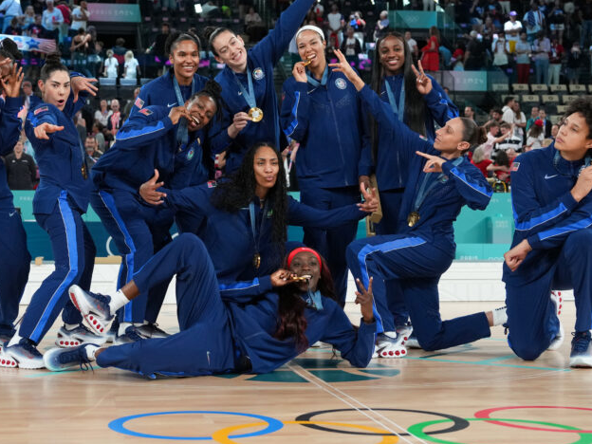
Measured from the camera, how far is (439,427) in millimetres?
3864

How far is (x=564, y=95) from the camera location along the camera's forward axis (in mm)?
17595

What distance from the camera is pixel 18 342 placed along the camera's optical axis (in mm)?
5465

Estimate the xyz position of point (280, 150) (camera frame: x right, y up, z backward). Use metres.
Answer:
(-0.10, 0.47, -6.44)

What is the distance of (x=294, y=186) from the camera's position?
11.1 m

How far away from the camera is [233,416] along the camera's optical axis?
4041 millimetres

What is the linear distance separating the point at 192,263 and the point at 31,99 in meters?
2.65

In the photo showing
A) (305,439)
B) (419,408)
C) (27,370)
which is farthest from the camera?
(27,370)

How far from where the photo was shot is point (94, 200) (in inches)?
247

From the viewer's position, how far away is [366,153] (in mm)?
6405

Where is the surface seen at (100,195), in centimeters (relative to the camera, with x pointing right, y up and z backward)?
(-124, 16, -617)

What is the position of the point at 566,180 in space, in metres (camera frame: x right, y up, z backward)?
(1.60, 0.25, -5.95)

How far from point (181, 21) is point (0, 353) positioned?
14461mm

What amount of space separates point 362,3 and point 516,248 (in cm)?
1479

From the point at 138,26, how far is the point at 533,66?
7277mm

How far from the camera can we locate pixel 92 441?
11.6 ft

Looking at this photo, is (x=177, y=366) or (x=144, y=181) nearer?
(x=177, y=366)

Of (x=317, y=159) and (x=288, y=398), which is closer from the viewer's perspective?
(x=288, y=398)

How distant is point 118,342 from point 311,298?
1759 mm

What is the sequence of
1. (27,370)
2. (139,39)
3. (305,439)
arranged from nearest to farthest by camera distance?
(305,439) < (27,370) < (139,39)

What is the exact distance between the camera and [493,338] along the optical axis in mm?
7440

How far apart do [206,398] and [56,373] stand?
121cm

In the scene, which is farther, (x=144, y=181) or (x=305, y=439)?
(x=144, y=181)
